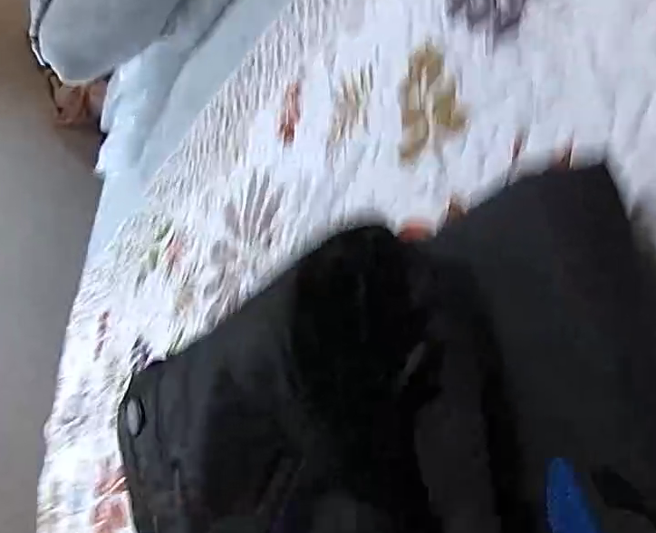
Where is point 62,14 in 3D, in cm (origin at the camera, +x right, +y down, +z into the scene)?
(-52.9, -48.8, 91.4)

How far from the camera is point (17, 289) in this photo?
1.819 metres

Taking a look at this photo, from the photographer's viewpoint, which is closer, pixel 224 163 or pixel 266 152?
pixel 266 152

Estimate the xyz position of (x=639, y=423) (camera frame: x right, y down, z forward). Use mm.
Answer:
(80, 40, 124)

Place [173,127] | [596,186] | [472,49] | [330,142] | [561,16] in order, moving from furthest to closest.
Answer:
1. [173,127]
2. [330,142]
3. [472,49]
4. [561,16]
5. [596,186]

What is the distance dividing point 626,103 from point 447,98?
0.121 meters

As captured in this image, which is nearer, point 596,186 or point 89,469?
point 596,186

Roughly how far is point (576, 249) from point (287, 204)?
1.031ft

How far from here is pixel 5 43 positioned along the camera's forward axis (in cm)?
215.3

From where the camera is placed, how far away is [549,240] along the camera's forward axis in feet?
0.530

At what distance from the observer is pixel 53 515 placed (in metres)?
0.901

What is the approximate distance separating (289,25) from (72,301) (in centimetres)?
163.3

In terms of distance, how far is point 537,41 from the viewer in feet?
0.787

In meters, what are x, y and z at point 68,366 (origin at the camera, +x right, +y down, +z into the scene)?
(-0.574, 0.200, 1.111)

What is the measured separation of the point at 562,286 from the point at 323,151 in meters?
0.289

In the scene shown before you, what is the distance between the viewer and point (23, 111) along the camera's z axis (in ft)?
6.905

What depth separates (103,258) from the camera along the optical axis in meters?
1.120

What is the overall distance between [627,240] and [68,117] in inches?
95.19

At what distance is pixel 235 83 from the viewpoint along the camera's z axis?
0.753 metres

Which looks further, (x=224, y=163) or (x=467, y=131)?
(x=224, y=163)

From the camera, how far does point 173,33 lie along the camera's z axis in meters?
1.021

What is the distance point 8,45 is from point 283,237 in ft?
8.200

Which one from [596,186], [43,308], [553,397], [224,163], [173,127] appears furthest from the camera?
[43,308]
